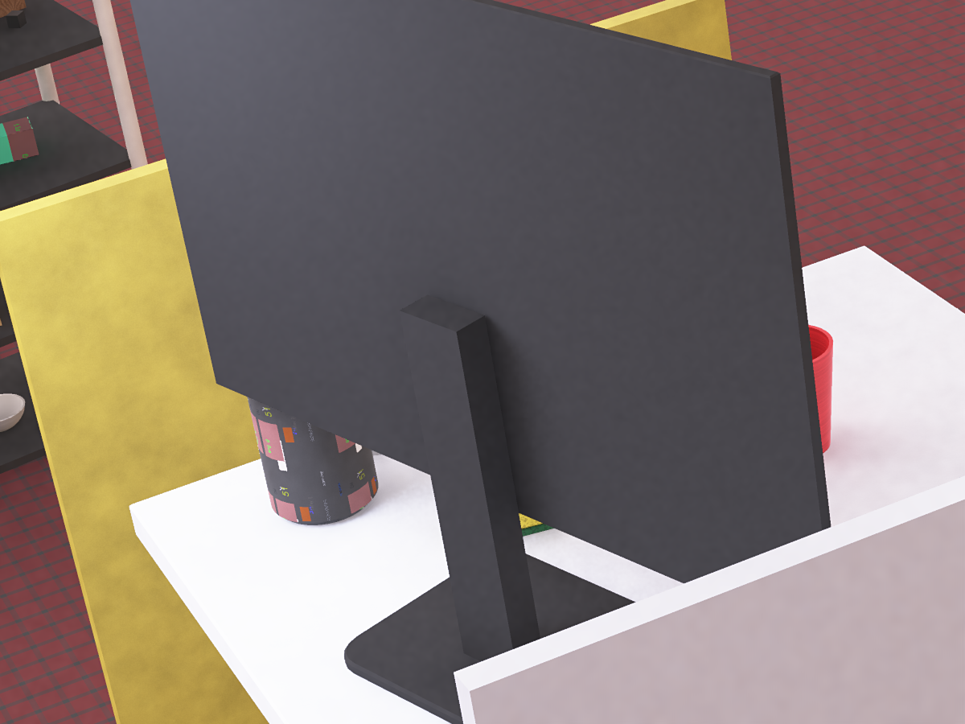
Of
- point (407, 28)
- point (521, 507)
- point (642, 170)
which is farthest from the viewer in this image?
point (521, 507)

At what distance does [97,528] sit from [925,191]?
1885 millimetres

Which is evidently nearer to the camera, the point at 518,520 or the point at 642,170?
the point at 642,170

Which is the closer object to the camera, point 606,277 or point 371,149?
point 606,277

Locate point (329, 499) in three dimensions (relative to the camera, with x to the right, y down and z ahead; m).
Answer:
(-0.116, 0.104, 2.179)

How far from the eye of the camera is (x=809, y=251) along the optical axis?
13.126ft

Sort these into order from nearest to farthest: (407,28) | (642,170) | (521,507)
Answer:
(642,170)
(407,28)
(521,507)

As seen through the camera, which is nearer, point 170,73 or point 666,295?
point 666,295

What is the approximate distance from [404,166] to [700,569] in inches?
12.49

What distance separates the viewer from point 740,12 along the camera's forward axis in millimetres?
4793

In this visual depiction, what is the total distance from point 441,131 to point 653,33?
32.01 inches

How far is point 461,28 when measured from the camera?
1.734 meters

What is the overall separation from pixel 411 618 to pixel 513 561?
0.149 meters

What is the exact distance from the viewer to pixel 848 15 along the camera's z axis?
15.455 ft

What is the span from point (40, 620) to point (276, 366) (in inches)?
58.21

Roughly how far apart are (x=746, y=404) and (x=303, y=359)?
448 millimetres

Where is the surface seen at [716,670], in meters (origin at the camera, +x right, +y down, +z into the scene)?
(0.123, 0.162, 1.519)

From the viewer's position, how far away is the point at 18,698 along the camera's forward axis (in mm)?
3324

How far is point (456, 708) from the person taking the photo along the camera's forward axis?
1.941 meters

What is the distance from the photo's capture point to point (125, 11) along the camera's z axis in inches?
206.28

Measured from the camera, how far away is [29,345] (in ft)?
8.015

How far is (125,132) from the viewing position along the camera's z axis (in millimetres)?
3716

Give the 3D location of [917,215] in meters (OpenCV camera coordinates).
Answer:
(0.610, -0.205, 4.047)
